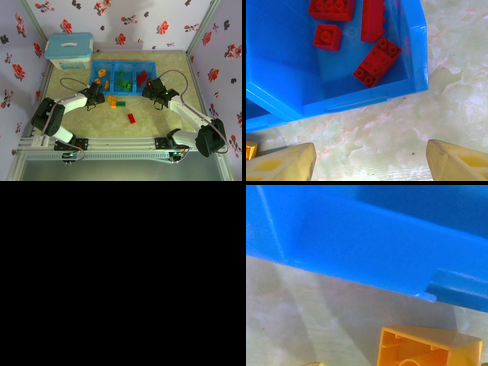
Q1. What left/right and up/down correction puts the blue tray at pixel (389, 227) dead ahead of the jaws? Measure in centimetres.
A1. 0.3 left; 6.2 up

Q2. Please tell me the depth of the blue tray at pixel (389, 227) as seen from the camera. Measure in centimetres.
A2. 4.2

